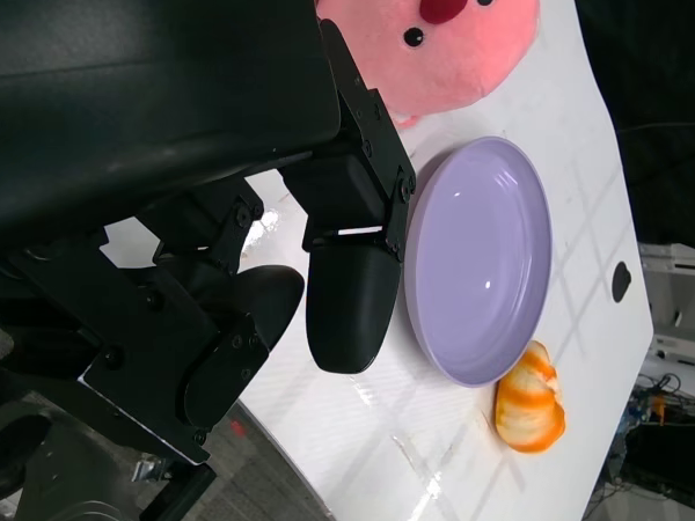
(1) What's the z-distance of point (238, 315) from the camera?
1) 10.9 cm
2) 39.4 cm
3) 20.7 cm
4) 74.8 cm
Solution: 1)
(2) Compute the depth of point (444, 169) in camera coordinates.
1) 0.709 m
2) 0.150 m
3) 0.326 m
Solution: 3)
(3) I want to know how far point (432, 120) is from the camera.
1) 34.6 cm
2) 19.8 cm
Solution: 1)
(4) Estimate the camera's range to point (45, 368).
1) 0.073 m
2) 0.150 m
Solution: 1)
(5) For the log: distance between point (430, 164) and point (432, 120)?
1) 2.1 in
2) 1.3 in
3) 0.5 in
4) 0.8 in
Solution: 2)
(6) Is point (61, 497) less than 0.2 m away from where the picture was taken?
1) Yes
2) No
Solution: 2)
